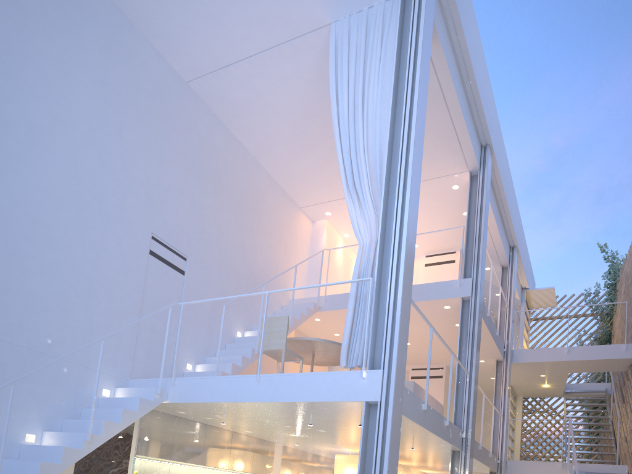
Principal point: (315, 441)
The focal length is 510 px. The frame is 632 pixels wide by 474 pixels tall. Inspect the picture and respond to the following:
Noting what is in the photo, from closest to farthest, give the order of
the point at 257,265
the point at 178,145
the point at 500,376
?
the point at 178,145 → the point at 257,265 → the point at 500,376

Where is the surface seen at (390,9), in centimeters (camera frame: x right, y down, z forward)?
(45, -258, 304)

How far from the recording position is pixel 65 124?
298 centimetres

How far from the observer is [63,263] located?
300cm

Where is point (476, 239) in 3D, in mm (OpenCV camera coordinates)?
(1385, -1741, 4390)

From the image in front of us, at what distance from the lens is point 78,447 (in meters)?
2.75

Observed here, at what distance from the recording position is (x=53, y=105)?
292 centimetres

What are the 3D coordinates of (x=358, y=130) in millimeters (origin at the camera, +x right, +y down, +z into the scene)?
(256, -1856, 3034)

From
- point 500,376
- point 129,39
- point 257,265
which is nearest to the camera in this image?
point 129,39

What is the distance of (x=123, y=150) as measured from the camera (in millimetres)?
3349

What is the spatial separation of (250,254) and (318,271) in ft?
3.49

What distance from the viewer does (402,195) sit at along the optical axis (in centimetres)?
269

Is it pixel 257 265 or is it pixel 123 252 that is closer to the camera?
pixel 123 252

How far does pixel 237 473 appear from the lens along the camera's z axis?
4.51 metres

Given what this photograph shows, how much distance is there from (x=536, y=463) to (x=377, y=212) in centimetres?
391

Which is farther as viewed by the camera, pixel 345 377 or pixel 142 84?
pixel 142 84

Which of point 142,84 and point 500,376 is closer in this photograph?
point 142,84

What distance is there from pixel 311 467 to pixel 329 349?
2495 mm

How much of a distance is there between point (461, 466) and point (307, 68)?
3.17 metres

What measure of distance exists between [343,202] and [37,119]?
304 centimetres

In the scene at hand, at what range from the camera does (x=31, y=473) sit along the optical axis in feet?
8.36

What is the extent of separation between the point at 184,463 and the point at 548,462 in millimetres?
4052

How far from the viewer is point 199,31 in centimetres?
340
